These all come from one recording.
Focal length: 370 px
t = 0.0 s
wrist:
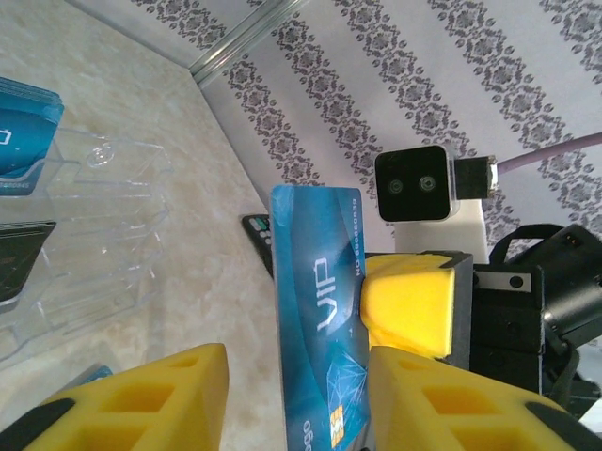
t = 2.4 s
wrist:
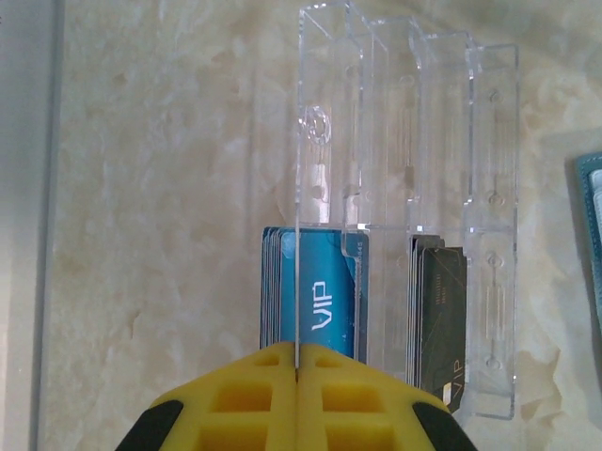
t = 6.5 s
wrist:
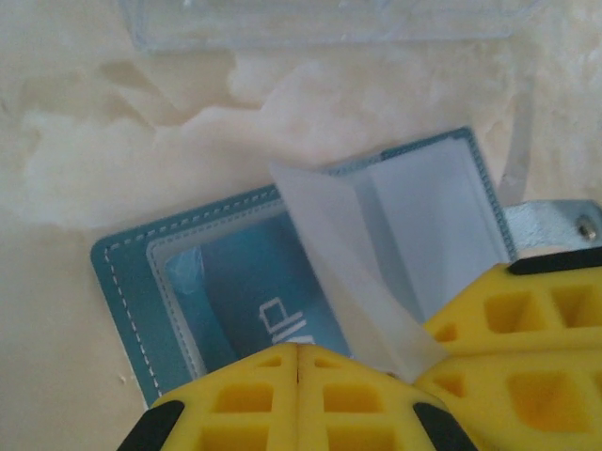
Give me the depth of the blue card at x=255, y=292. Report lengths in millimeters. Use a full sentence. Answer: From the viewpoint of this photo, the blue card at x=255, y=292 is 108 mm away.
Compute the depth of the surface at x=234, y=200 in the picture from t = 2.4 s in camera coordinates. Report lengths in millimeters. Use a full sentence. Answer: Measured from the camera, the surface at x=234, y=200 in the picture from t = 2.4 s is 293 mm away.
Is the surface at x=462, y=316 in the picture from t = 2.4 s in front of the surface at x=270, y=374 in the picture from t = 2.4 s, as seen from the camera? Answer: No
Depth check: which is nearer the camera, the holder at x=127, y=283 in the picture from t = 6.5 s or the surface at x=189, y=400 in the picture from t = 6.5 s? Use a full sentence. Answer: Between the holder at x=127, y=283 in the picture from t = 6.5 s and the surface at x=189, y=400 in the picture from t = 6.5 s, the one that comes first in depth is the surface at x=189, y=400 in the picture from t = 6.5 s.
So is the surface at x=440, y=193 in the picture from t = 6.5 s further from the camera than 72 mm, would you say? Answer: Yes
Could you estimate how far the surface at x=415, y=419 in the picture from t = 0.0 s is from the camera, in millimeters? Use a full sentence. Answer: The surface at x=415, y=419 in the picture from t = 0.0 s is at a depth of 60 mm.
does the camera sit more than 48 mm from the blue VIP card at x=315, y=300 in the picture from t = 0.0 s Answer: Yes
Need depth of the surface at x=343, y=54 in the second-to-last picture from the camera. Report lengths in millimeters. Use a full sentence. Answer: Measured from the camera, the surface at x=343, y=54 in the second-to-last picture is 261 mm away.
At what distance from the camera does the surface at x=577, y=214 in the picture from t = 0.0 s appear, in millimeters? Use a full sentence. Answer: Measured from the camera, the surface at x=577, y=214 in the picture from t = 0.0 s is 602 mm away.
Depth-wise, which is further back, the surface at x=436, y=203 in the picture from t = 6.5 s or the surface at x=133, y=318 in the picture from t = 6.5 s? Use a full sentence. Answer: Of the surface at x=436, y=203 in the picture from t = 6.5 s and the surface at x=133, y=318 in the picture from t = 6.5 s, the more remote from the camera is the surface at x=436, y=203 in the picture from t = 6.5 s.
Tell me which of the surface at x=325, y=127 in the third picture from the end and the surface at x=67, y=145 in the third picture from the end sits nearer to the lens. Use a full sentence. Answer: From the camera's viewpoint, the closer of the surface at x=325, y=127 in the third picture from the end and the surface at x=67, y=145 in the third picture from the end is the surface at x=67, y=145 in the third picture from the end.
